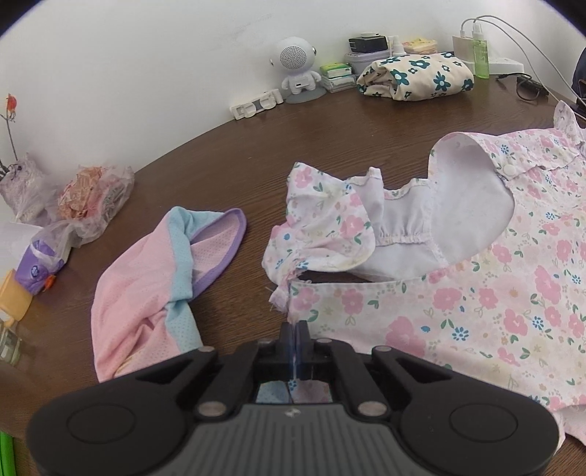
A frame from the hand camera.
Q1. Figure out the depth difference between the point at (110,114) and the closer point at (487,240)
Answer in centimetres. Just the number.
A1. 25.9

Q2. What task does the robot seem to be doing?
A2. It seems to be handling or folding clothes on a table.

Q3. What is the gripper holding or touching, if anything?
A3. It seems to be at the edge of the white and pink floral fabric.

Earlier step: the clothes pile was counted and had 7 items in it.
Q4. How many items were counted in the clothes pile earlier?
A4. 7 items

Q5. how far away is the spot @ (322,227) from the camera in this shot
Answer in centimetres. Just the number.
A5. 18.2

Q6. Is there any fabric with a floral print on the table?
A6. Yes, there is.

